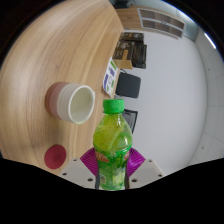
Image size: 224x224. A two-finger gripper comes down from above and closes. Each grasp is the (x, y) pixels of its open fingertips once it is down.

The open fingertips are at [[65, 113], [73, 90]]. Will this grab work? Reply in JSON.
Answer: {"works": false, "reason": "too_narrow"}

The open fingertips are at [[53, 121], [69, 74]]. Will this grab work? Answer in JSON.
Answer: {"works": false, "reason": "slips"}

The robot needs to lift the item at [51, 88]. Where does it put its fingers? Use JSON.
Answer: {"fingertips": [[67, 124], [78, 81]]}

